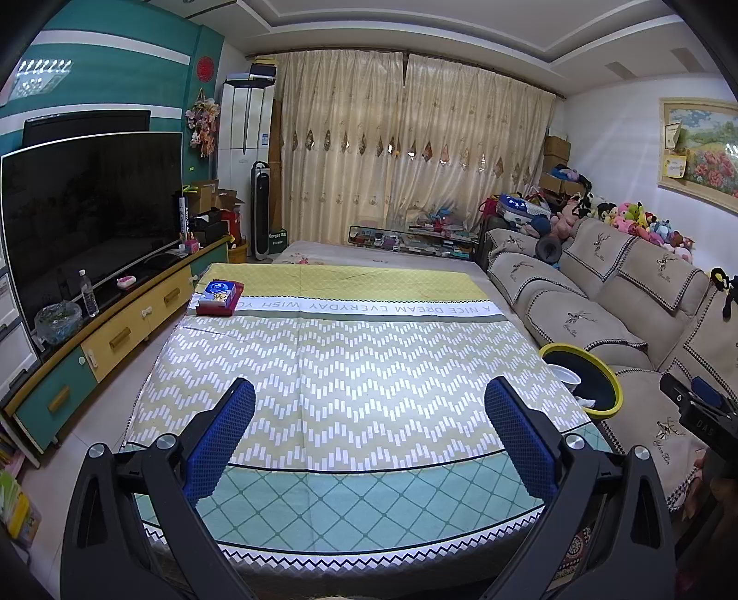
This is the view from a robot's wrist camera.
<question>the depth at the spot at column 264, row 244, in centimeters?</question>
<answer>approximately 260.5cm</answer>
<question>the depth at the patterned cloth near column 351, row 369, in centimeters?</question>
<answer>approximately 38.2cm</answer>
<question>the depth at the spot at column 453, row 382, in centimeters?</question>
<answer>approximately 37.7cm</answer>
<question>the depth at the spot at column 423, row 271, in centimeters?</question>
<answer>approximately 66.9cm</answer>
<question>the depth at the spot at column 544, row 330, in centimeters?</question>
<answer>approximately 134.0cm</answer>
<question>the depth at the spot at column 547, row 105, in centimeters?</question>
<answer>approximately 215.3cm</answer>
